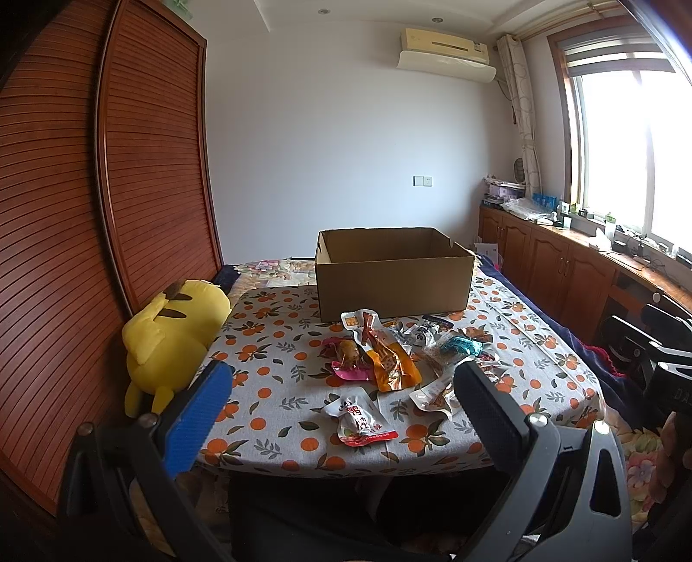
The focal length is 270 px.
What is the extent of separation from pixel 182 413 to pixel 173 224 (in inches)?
41.33

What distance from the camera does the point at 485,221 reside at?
216.3cm

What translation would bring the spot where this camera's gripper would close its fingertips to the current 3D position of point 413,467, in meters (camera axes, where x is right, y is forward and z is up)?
(0.082, 0.121, -0.178)

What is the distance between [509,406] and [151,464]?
111 mm

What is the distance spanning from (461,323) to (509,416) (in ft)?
1.50

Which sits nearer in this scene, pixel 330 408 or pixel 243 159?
pixel 330 408

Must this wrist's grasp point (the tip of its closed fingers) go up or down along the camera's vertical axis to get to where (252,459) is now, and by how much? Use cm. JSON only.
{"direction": "down", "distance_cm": 16.5}

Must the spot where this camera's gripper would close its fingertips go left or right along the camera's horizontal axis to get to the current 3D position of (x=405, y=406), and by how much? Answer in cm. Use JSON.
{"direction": "right", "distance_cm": 8.1}

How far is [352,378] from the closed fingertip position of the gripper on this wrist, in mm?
251

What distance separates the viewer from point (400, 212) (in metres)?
2.23

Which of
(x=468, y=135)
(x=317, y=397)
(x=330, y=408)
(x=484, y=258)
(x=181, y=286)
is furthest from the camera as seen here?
(x=468, y=135)

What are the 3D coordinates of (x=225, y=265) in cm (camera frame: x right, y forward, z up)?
(-63.9, 133.7, 11.3)

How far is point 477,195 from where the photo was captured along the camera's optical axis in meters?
2.17

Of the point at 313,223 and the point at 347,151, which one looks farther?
the point at 313,223

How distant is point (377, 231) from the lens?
0.67 meters

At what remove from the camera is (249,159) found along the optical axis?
195.8 cm

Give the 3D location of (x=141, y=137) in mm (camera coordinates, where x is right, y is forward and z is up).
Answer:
(-682, 594, 502)

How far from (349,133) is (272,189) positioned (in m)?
0.80

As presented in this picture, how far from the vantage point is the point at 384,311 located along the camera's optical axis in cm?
50.8

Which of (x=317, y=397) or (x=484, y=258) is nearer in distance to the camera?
(x=317, y=397)

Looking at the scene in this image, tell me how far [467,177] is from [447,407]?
236.3 centimetres

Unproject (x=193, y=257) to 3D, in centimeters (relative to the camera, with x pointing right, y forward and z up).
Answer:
(-66.0, 103.3, 12.6)

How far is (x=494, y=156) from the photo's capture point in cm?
200.5

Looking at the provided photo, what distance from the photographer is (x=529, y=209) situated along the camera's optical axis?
160.8 centimetres

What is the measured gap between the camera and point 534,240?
1497mm

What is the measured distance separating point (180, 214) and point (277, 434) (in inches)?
38.96

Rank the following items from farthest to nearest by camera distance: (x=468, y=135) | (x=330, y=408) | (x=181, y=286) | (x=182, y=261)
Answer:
1. (x=468, y=135)
2. (x=182, y=261)
3. (x=181, y=286)
4. (x=330, y=408)
